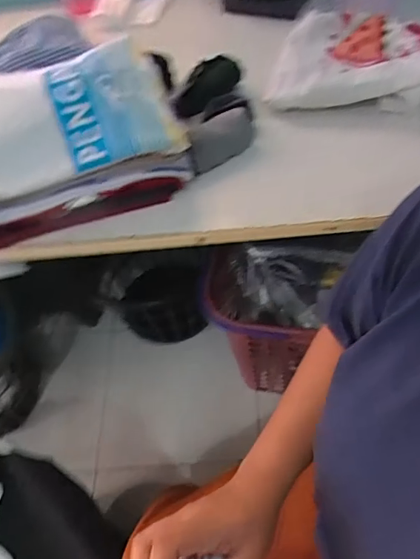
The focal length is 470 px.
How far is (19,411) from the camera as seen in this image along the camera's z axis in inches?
49.22

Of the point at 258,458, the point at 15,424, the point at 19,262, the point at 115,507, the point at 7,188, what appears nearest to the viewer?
the point at 258,458

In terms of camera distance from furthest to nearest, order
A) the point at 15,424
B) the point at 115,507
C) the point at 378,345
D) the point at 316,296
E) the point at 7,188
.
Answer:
the point at 15,424, the point at 115,507, the point at 316,296, the point at 7,188, the point at 378,345

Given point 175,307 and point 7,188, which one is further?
point 175,307

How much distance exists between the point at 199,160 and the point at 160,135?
74 mm

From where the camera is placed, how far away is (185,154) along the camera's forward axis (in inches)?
23.65

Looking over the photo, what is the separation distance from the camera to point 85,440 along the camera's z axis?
124.8 cm

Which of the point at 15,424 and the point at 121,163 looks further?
the point at 15,424

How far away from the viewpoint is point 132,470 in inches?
43.53

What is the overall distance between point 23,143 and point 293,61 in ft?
1.367

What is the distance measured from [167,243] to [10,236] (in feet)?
0.636

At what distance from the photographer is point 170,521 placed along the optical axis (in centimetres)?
35.4

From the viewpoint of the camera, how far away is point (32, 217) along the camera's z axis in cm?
59.8

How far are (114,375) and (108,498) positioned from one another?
0.318 m

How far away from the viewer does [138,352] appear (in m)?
1.296

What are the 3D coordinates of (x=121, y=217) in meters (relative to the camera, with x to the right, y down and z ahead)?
(-0.113, -0.079, 0.625)

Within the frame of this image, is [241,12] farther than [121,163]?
Yes

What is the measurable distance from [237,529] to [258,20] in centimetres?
84.8

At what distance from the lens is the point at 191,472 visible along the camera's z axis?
105.5cm

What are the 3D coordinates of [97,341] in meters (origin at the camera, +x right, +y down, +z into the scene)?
(-0.309, 0.176, 1.305)

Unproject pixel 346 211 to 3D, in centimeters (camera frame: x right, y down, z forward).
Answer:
(19.5, -9.5, 67.3)

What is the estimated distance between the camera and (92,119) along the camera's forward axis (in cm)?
56.7

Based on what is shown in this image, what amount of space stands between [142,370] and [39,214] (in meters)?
0.766
